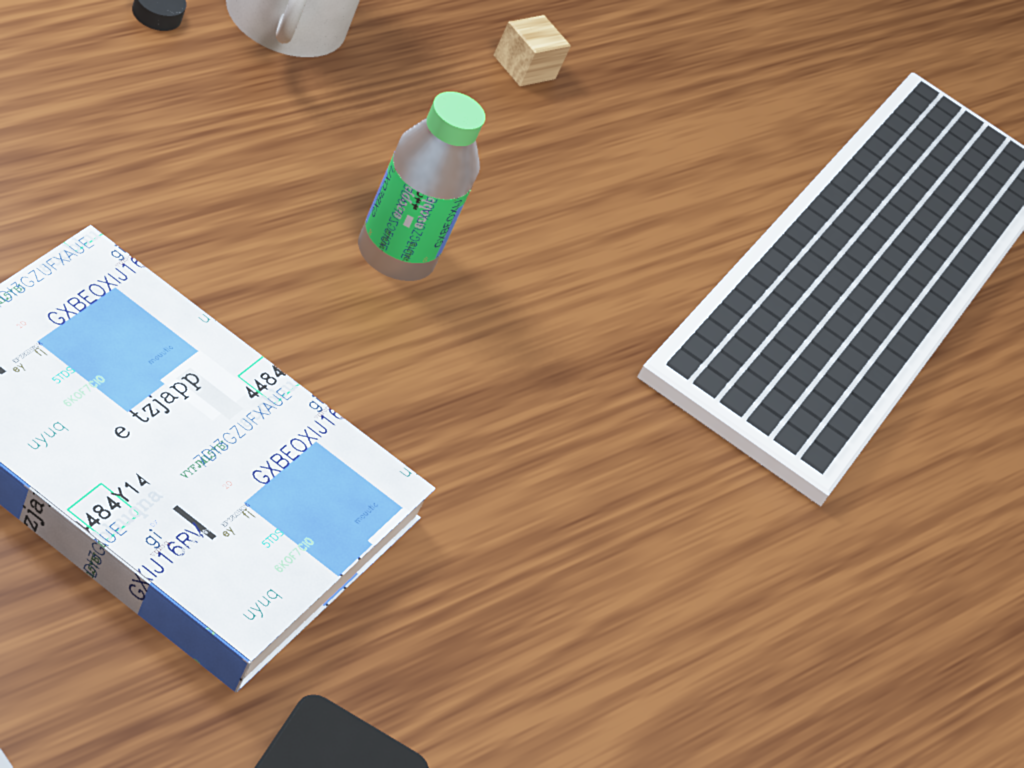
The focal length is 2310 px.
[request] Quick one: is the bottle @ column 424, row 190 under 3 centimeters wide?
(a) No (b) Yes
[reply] a
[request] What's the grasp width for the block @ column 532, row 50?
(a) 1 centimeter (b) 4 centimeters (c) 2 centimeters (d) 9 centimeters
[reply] b
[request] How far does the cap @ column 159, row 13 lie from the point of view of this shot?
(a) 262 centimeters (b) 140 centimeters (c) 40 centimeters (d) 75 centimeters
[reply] b
